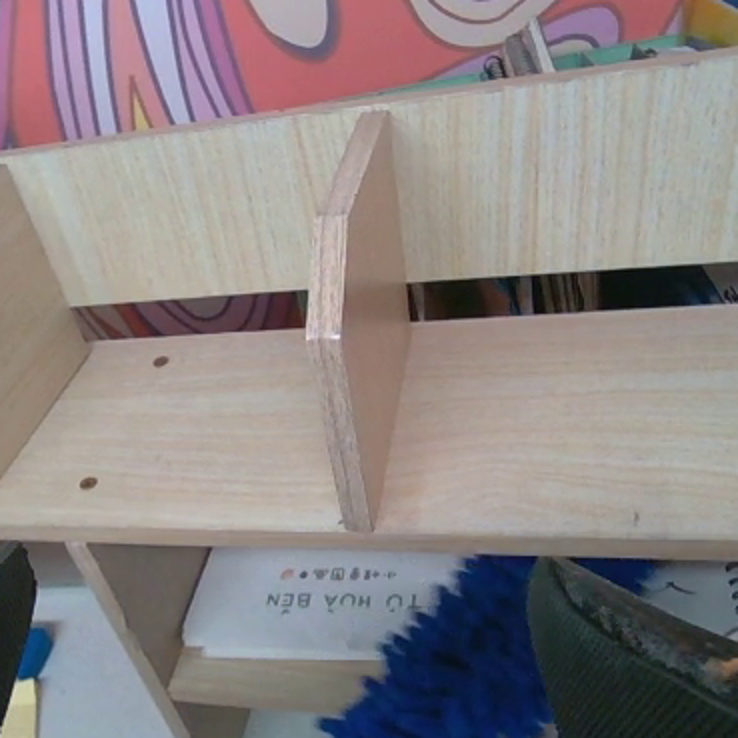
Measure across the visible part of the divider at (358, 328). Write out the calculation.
Real size ≈ 16.3 cm
Endpoints: (358, 121), (358, 531)
Apparent size = 531 − 121 = 410 px
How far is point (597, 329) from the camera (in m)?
0.36
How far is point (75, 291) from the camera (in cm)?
42.4
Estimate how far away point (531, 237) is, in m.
0.35
